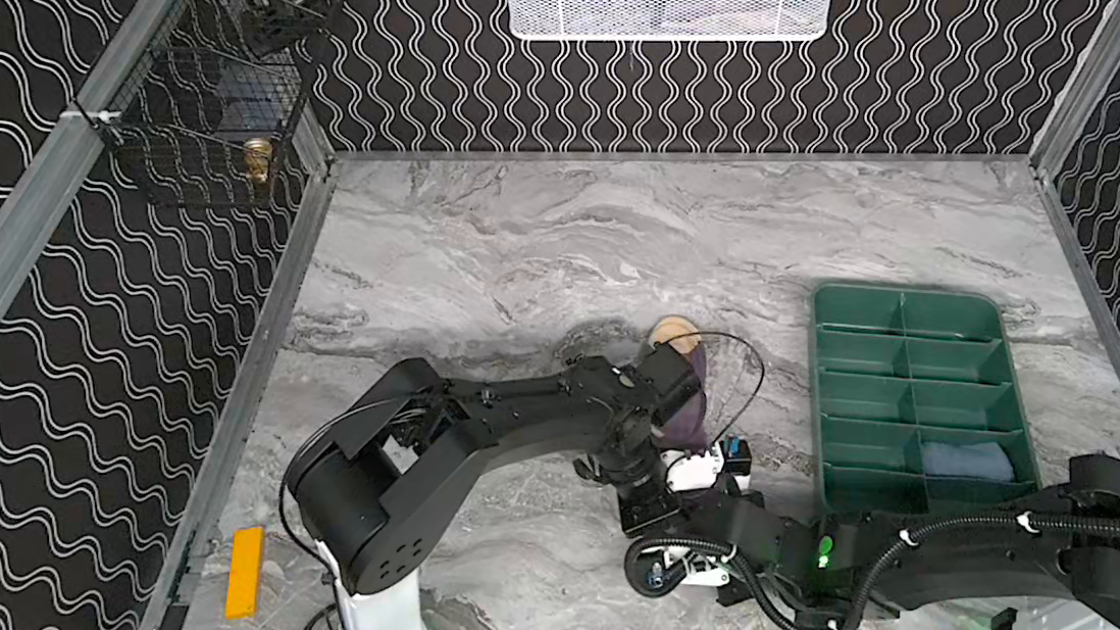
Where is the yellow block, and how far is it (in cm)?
(243, 586), 82.1 cm
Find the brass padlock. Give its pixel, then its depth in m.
(258, 152), 0.834 m
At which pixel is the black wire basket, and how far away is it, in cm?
(207, 109), 94.8 cm
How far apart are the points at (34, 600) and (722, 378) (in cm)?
73.2
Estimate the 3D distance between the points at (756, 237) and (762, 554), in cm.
56.4
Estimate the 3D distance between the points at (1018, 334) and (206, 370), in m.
1.065
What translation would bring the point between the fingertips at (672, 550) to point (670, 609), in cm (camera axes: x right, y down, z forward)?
-0.3, 4.9, -3.2
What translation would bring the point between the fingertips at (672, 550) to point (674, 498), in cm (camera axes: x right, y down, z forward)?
-0.1, -8.1, -6.8
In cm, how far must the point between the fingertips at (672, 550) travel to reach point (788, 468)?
17.1
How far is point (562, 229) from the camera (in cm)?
113.7
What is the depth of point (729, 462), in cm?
78.5
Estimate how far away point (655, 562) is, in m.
0.732
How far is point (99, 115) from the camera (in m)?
0.715
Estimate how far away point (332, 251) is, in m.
1.118
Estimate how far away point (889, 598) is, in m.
0.583
